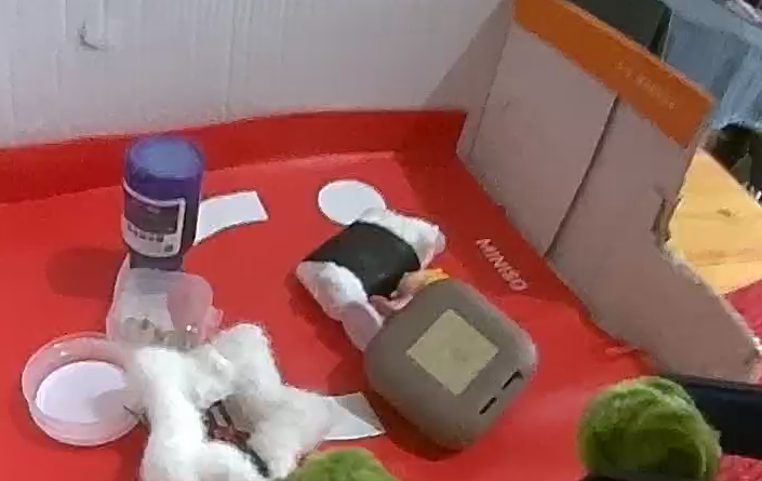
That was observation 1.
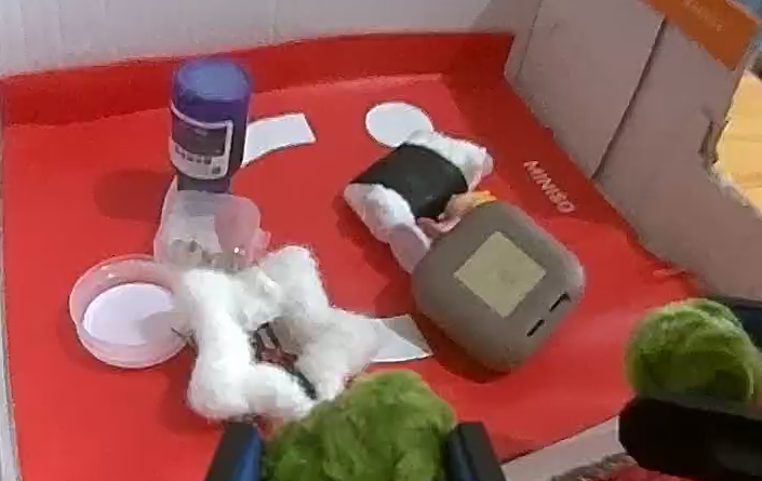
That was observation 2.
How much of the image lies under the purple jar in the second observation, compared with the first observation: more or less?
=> More
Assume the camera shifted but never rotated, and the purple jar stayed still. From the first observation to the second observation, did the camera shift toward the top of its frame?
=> No
